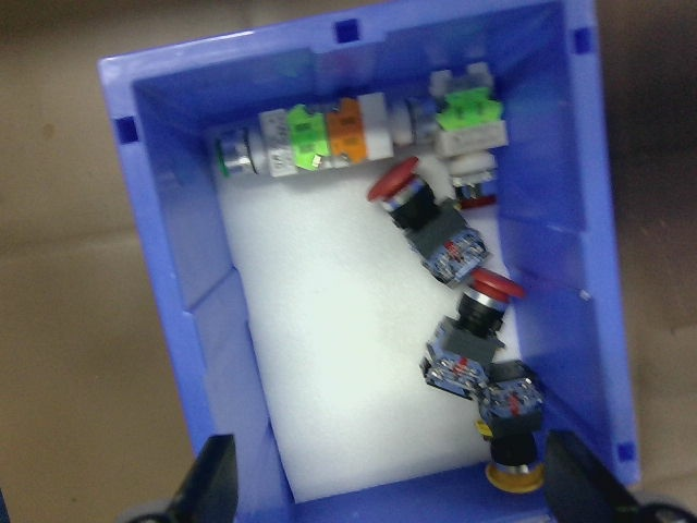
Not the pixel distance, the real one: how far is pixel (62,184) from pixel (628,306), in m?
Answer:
The distance is about 0.406m.
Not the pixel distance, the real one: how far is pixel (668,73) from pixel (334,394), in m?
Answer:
The distance is about 0.317m.
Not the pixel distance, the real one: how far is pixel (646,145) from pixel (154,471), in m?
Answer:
The distance is about 0.422m.
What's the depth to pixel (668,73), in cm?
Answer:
That's 34.2cm.
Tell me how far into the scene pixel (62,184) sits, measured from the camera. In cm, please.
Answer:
I'd estimate 33.6cm.
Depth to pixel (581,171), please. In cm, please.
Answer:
Approximately 21.5cm.
